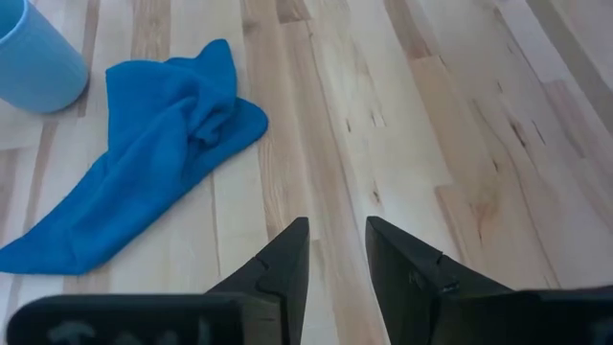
Is the light blue mug beyond where the jaws end up after a 6 in advance along their pointing direction?
Yes.
How far above or below the gripper's pointing line does the light blue mug sit in the in-hand camera?
1.8 in up.
Where does the light blue mug sit, left or right, with respect to the gripper?
Left.
